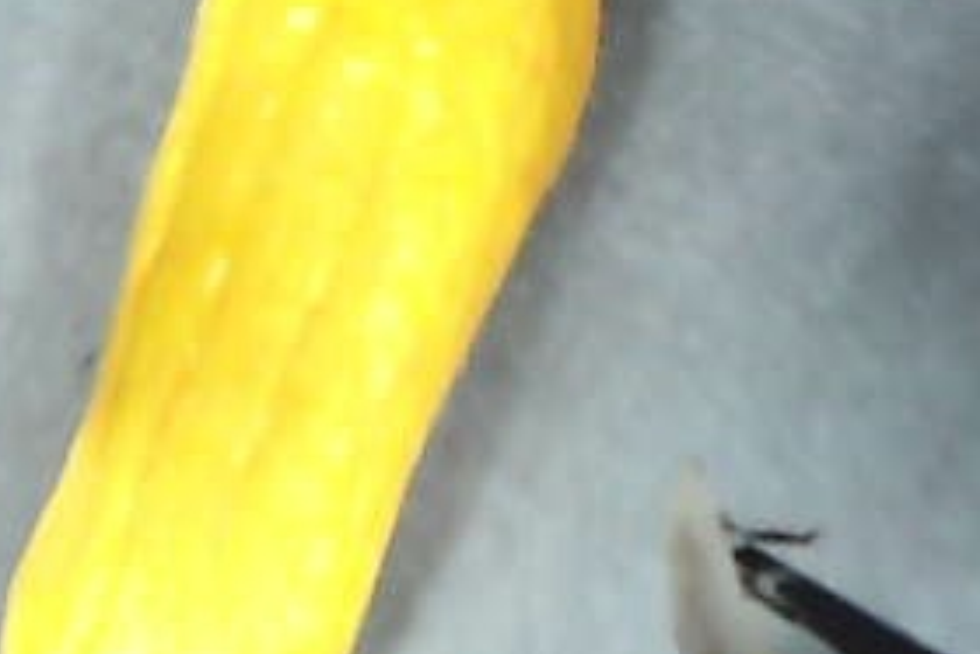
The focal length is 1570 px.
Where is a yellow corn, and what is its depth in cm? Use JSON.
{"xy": [390, 68], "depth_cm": 15.4}
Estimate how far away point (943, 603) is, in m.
0.184
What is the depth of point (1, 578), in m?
0.198
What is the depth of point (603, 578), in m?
0.188
